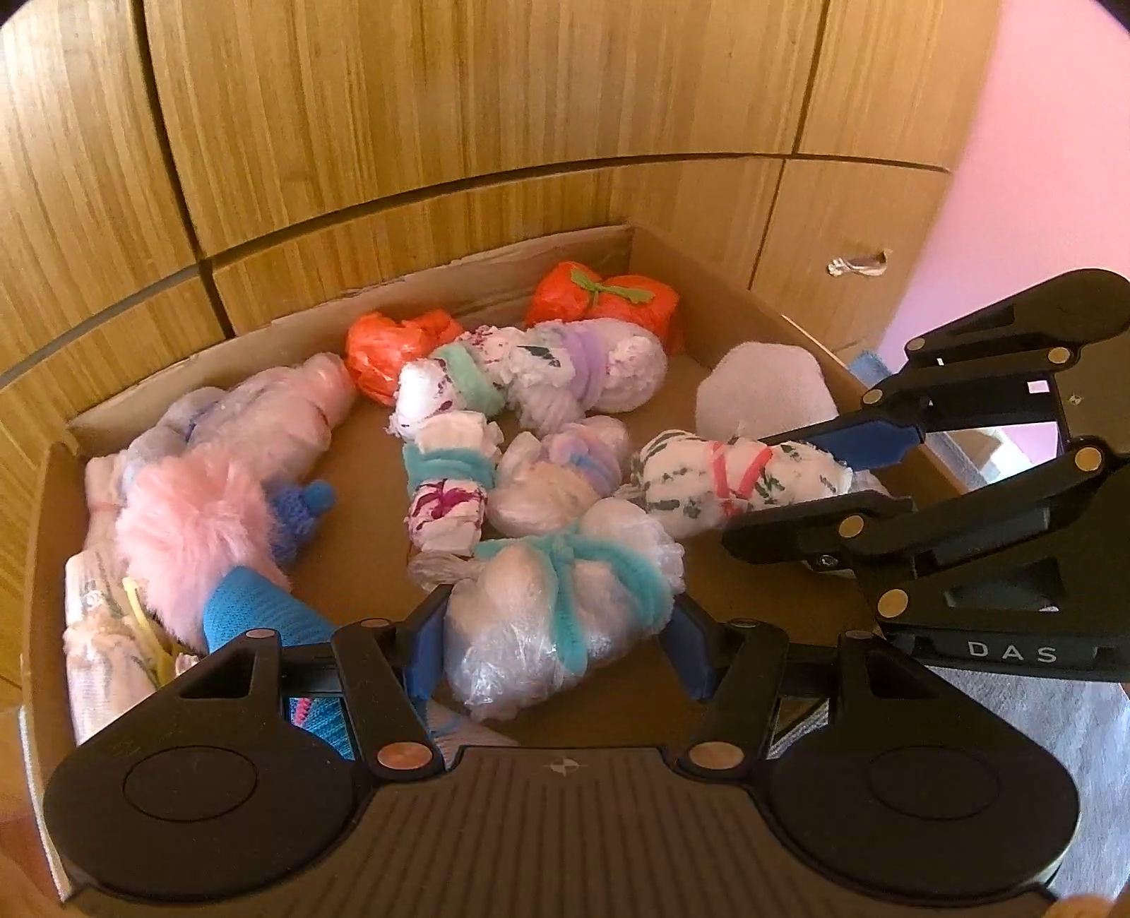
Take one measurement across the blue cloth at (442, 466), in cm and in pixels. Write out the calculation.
Actual span ≈ 3.3 cm
Opposite edges: (406, 469), (491, 464)
Span in the image = √((491 − 406)² + (469 − 464)²) = 85 px
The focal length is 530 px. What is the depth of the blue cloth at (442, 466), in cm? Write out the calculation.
Distance from the camera = focal length × actual span / span in the image = 530 × 3.3 / 85 = 20.6 cm
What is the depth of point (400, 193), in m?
0.211
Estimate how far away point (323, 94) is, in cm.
15.3
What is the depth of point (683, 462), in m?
0.176
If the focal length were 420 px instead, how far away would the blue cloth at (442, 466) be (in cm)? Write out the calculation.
Distance from the camera = focal length × actual span / span in the image = 420 × 3.3 / 85 = 16.3 cm
